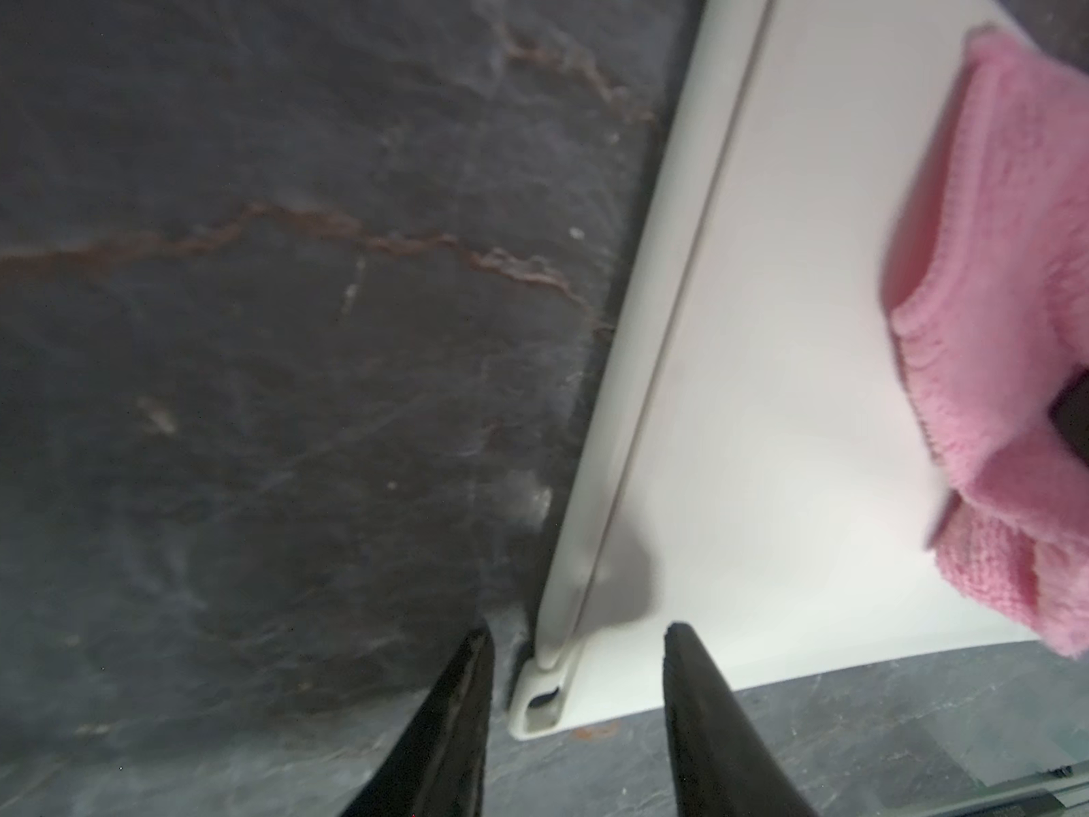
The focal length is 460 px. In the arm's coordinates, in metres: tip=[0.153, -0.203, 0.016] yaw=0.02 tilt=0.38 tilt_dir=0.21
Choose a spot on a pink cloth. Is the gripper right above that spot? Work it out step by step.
Pink cloth: at (1073, 265)
Spot straight below the gripper: (563, 636)
Offset right in the picture ~ 0.116 m
Offset up in the picture ~ 0.070 m
Picture right, in the arm's axes = (cos(yaw), sin(yaw)) = (cos(0.02), sin(0.02)) = (1.000, 0.020)
Picture up, in the arm's axes = (-sin(yaw), cos(yaw)) = (-0.020, 1.000)
Move = offset right * picture right + offset up * picture up = 0.116 * (1.000, 0.020) + 0.070 * (-0.020, 1.000) = (0.115, 0.072) m
Goal = tip + move = (0.153, -0.203) + (0.115, 0.072) = (0.268, -0.131) m
Length of the move = sqrt(0.115**2 + 0.072**2) = 0.136 m
Lined up (within 0.02 m)? 0.136 >= 0.02, so no
